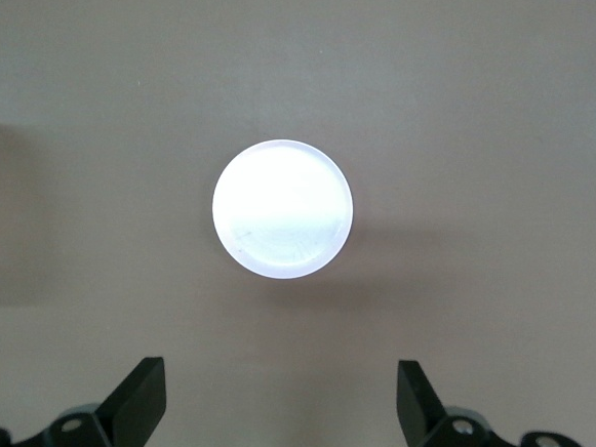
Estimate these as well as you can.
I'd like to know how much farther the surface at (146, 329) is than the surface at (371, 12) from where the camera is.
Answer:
0.091 m
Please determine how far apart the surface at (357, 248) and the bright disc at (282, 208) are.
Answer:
0.116 m
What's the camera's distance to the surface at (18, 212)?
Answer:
0.563 m
